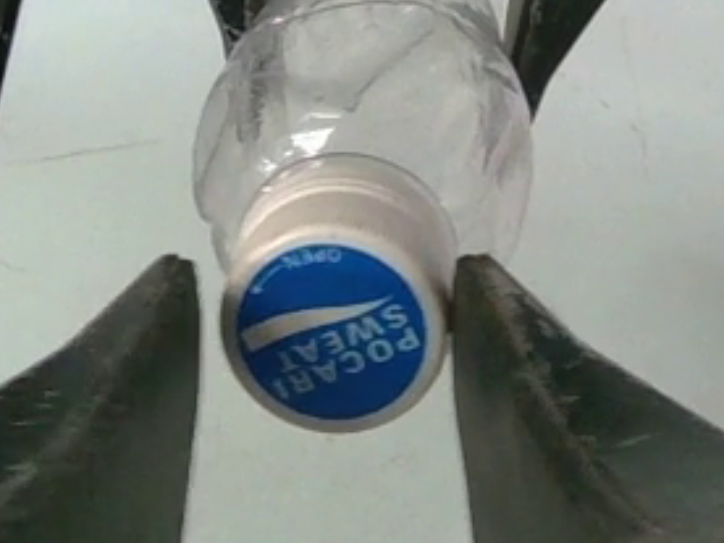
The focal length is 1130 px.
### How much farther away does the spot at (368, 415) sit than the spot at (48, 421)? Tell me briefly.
Roughly 5.4cm.

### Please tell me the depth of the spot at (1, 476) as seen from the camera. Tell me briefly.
8.0cm.

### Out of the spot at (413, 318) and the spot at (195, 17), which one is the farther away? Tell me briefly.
The spot at (195, 17).

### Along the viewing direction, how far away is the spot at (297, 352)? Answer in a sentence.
It's roughly 14.3cm from the lens.

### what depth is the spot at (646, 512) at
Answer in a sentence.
The depth is 7.1cm.

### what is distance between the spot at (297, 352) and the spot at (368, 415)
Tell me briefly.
approx 1.2cm

